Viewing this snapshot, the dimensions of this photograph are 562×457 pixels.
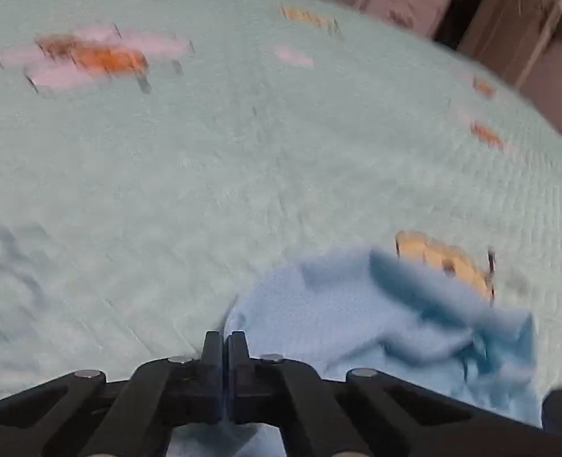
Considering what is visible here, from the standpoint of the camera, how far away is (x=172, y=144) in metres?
0.266

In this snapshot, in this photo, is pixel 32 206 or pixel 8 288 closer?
pixel 8 288

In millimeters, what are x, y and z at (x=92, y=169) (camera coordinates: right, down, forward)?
(-105, -34, 222)

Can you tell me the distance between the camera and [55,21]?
35.9 cm

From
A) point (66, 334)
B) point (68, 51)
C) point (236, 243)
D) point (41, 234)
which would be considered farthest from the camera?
point (68, 51)

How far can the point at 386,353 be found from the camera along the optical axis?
18.0 cm

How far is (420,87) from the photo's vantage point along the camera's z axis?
59.0 centimetres

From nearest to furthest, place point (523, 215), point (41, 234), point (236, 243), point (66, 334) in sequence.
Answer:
1. point (66, 334)
2. point (41, 234)
3. point (236, 243)
4. point (523, 215)

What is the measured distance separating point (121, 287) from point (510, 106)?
917mm

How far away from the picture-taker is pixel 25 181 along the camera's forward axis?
0.197 m

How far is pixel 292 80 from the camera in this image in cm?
42.0

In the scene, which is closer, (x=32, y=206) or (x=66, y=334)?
(x=66, y=334)

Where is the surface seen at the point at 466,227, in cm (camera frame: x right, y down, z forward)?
(15.7, -0.1, 33.6)

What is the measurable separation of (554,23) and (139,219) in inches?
90.64

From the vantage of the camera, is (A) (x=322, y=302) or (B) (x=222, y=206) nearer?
(A) (x=322, y=302)

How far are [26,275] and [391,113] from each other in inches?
16.03

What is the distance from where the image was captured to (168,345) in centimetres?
16.4

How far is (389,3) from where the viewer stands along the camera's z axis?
65.49 inches

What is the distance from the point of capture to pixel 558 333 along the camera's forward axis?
0.284 meters

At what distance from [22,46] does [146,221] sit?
0.241 metres

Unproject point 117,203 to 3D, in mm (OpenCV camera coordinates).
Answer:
(-84, -13, 211)

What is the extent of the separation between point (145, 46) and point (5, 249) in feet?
0.911
